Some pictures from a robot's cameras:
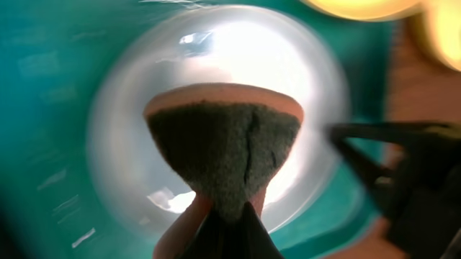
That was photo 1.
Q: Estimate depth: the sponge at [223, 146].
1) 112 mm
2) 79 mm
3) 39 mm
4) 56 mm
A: 2
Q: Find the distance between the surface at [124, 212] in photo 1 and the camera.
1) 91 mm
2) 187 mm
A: 2
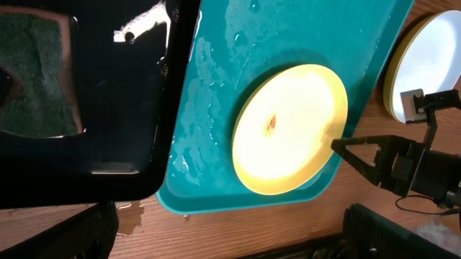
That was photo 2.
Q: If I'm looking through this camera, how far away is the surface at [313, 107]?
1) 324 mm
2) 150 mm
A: 1
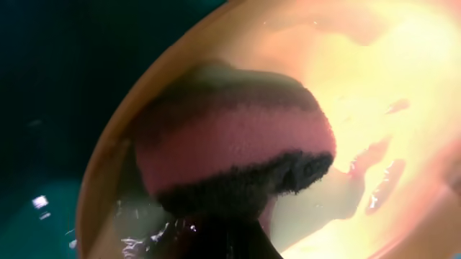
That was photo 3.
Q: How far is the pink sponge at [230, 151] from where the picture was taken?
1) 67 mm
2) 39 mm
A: 1
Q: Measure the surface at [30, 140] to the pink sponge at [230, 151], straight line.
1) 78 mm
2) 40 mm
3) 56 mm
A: 3
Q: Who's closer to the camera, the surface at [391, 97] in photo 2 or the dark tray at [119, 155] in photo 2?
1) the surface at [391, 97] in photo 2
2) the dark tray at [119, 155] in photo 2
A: 2
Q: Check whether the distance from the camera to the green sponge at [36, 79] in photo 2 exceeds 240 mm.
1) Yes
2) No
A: 2
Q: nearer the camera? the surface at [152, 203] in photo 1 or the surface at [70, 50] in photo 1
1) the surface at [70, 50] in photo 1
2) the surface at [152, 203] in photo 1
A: 1
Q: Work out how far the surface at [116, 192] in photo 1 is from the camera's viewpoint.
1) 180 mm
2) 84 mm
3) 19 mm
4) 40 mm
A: 1
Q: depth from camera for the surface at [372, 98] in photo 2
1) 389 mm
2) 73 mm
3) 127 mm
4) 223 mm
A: 1
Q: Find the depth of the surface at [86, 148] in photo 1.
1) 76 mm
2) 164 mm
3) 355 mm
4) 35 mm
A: 2
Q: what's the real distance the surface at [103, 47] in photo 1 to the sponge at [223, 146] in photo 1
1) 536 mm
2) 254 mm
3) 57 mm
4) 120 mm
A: 4
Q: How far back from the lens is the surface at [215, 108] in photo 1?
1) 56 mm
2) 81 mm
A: 2
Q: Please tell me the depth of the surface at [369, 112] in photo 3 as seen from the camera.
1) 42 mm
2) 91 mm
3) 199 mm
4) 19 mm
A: 2
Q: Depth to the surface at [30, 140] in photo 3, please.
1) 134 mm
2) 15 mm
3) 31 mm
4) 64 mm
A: 4
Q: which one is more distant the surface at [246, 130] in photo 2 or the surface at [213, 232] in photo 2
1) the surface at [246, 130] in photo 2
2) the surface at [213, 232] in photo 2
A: 2
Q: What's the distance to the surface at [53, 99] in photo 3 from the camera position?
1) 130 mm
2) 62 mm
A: 2
